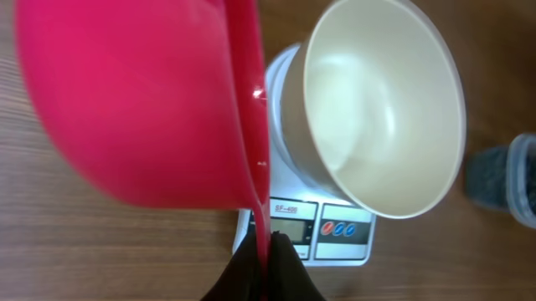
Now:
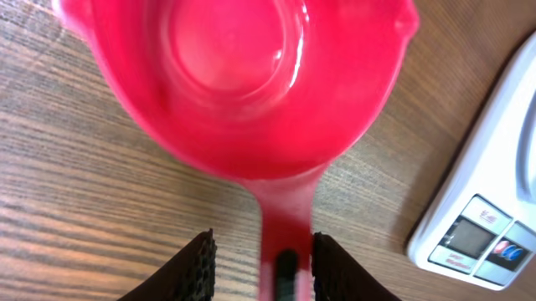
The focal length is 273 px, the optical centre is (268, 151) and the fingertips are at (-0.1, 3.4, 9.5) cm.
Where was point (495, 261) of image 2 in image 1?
[332, 241]
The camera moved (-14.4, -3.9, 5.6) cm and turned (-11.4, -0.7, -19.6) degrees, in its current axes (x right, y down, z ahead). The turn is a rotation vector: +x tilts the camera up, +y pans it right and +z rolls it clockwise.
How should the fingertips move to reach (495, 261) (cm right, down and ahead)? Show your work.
Match in image 1: (332, 241)
Lens distortion: small
With the camera's turn undone = (332, 241) rotated by (11.4, 0.7, 19.6) degrees = (309, 201)
Parallax in x = 309 − 495 = -186 px
Pixels from centre = 309 − 268 = 41 px
Depth = (focal length × move right − pixels from centre × move ahead) / parallax = (273 × (-14.4) − 41 × 5.6) / (-186) = (-3931.2 − 229.6) / (-186) = -4160.8 / (-186) = 22.4 cm
Right of the camera ≈ 18.9 cm
Down from the camera ≈ 9.2 cm
Offset = (right, down, depth) − fingertips = (18.9, 9.2, 22.4) − (-0.1, 3.4, 9.5) = (19.0, 5.8, 12.9) cm
Between the fingers? no
